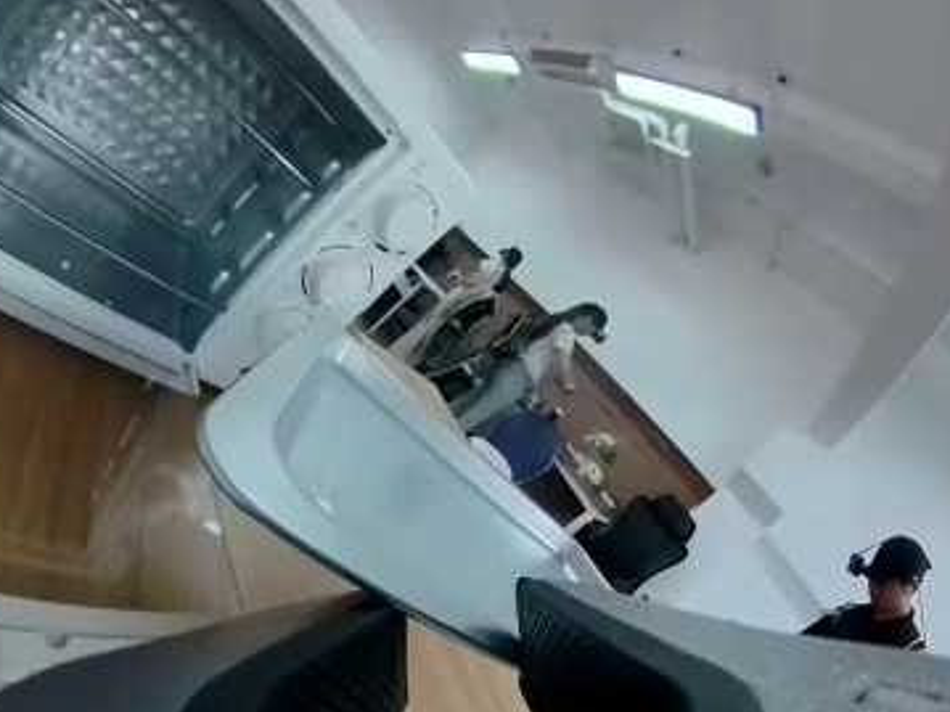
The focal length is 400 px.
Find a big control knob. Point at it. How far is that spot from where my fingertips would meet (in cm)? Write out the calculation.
Where the fingertips would meet: pixel (491, 567), depth ≈ 11.0 cm
Big control knob: pixel (406, 215), depth ≈ 25.9 cm
Forward = object depth − fingertip depth = 25.9 − 11.0 = 14.9 cm
Right of the fingertips ≈ -4.7 cm
Down from the fingertips ≈ -16.7 cm
Straight-line distance = √(forward² + right² + down²) = √(14.9² + (-4.7)² + (-16.7)²) = 22.9 cm
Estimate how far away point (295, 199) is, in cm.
26.8
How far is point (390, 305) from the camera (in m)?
3.73
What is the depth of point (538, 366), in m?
2.63
